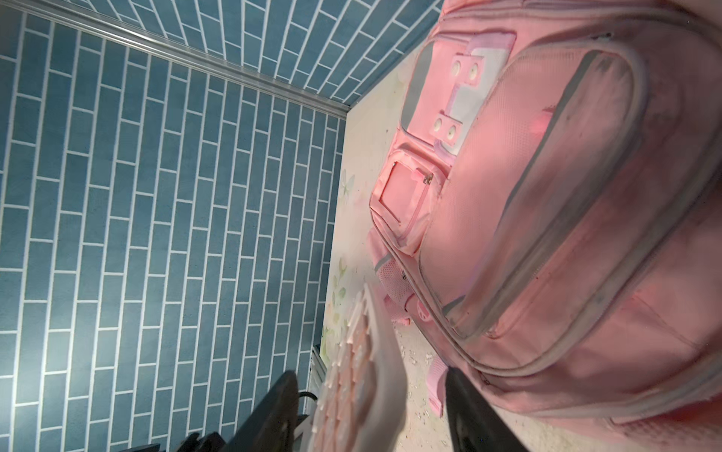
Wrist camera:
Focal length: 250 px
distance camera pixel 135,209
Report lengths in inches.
24.7 in

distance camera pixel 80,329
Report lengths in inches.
23.5 in

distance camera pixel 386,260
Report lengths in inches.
16.1 in

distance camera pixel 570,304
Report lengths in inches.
6.3 in

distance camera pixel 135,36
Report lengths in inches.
23.4 in

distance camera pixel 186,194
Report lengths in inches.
26.4 in

